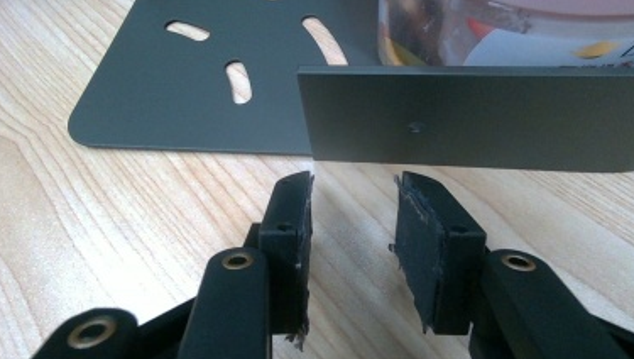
Estimate how far from the lens the dark fan-shaped tray near (154, 78) is.
Roughly 15.6 centimeters
How far off is the pink-lidded jar near (538, 26) from the dark fan-shaped tray near (154, 78)?
Roughly 14.0 centimeters
Need depth of the pink-lidded jar near (538, 26) from the camera.
Roughly 8.0 centimeters
Is pixel (161, 60) less than 7 centimeters out from the lens?
No
